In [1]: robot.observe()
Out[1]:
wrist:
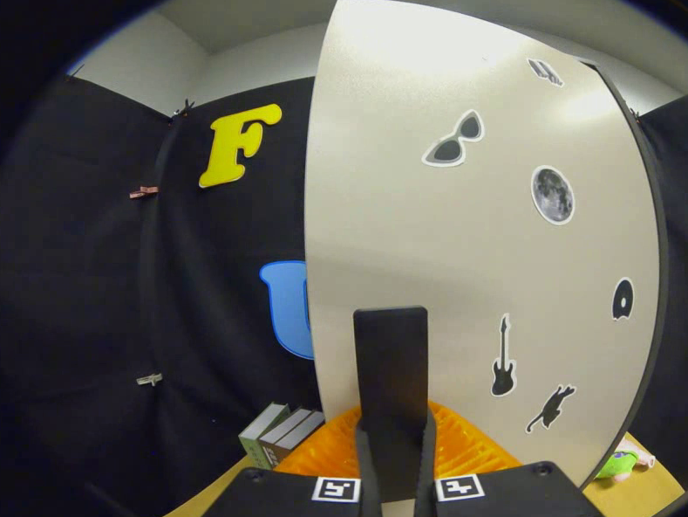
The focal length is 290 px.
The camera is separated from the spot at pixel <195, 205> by 0.811 m.
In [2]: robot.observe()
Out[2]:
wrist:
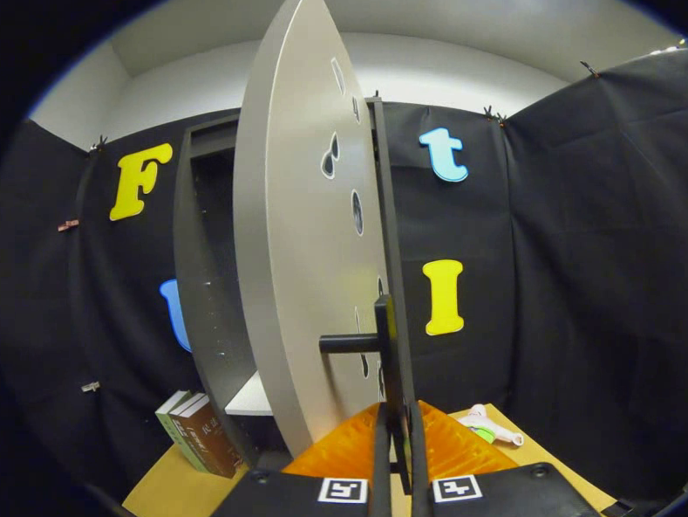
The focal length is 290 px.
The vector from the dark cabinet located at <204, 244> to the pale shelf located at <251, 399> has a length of 0.370 m.
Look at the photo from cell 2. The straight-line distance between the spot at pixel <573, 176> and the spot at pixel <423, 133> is 0.581 m.
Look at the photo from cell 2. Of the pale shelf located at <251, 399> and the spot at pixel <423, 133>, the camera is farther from the spot at pixel <423, 133>.
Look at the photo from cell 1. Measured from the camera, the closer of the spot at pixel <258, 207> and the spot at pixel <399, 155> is the spot at pixel <399, 155>.
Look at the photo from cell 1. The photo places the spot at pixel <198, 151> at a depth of 0.836 m.
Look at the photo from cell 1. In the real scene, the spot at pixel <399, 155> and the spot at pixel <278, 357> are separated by 0.710 m, point to point.
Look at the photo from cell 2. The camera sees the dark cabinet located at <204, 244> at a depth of 0.541 m.
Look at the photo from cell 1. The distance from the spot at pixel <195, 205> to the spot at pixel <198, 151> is 0.233 m.
